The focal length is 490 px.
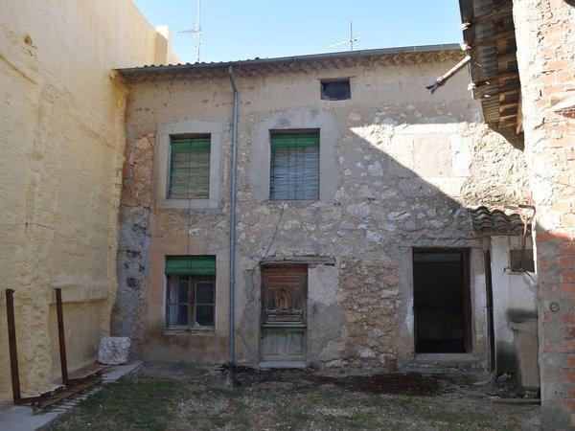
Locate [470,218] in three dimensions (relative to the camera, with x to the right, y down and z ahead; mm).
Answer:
(3031, 56, 8117)

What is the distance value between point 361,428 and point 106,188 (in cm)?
597

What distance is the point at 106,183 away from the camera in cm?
872

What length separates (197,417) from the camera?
576 centimetres

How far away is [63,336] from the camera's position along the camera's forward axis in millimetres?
6934

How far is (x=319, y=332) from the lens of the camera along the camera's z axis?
822 cm

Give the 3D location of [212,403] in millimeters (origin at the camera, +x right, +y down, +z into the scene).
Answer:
(-968, 2424, 6293)

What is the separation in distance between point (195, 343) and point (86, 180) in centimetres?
331

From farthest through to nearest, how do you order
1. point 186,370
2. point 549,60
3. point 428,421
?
point 186,370, point 428,421, point 549,60

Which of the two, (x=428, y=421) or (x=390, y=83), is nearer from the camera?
(x=428, y=421)

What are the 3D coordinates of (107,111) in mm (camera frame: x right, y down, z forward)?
(-3202, -1853, 8711)

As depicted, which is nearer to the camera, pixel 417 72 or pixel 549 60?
pixel 549 60

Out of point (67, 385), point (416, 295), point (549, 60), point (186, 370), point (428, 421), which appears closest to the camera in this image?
point (549, 60)

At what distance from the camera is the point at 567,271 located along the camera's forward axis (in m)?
3.59

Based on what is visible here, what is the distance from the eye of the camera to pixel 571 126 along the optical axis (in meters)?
3.71

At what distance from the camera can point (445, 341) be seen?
11.2 meters

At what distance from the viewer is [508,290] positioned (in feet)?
23.3

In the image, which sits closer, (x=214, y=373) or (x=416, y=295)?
(x=214, y=373)

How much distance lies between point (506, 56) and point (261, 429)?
4.68m

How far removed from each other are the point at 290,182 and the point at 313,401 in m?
3.92

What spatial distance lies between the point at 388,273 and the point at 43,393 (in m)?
5.33

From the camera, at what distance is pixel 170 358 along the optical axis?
336 inches

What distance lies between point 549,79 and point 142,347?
24.6ft
